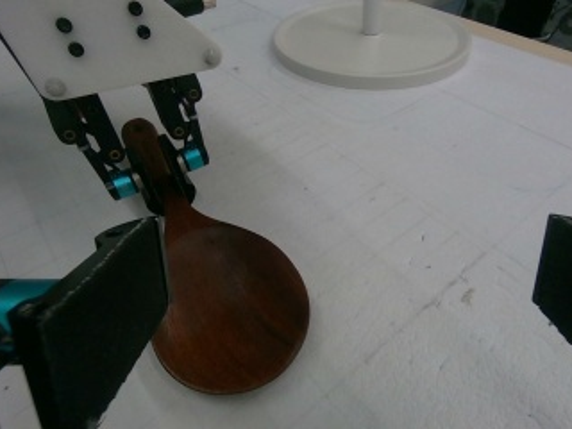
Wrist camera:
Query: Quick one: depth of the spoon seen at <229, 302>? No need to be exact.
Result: 0.18 metres
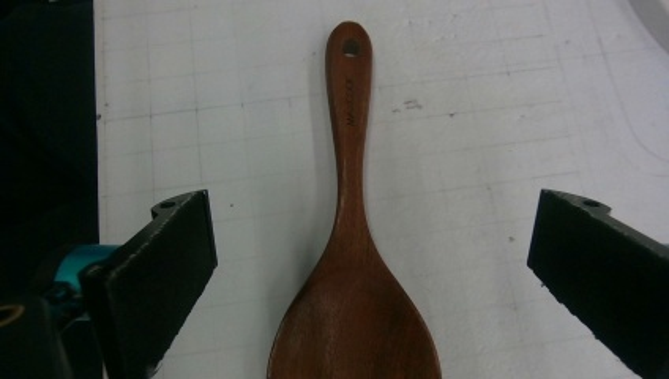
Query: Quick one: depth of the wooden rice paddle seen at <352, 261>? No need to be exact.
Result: 0.15 metres
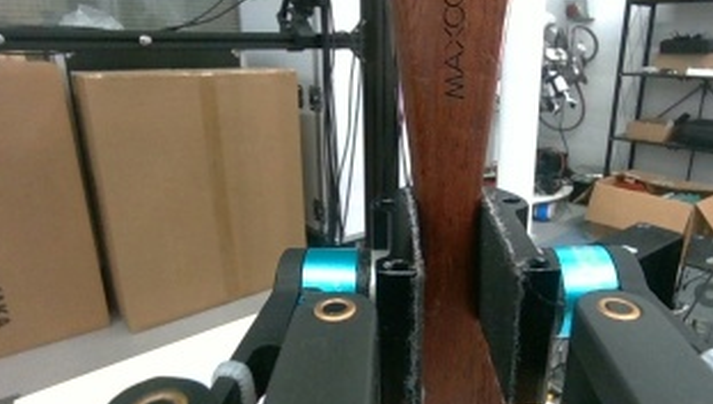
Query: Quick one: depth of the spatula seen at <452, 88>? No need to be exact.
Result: 0.08 metres
